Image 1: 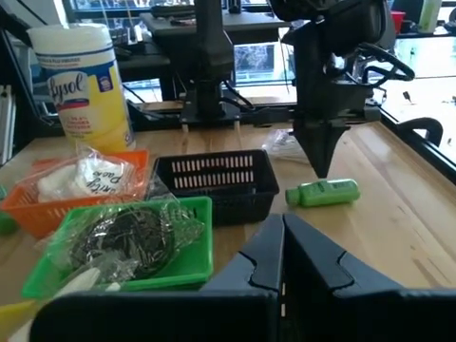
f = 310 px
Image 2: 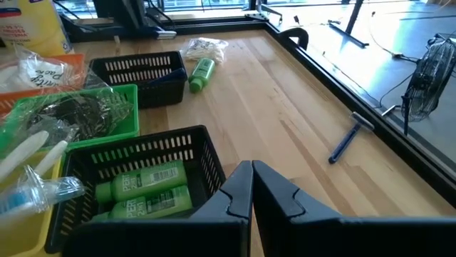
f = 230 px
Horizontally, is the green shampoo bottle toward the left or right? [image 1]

Right

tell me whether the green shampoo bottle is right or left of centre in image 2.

Left

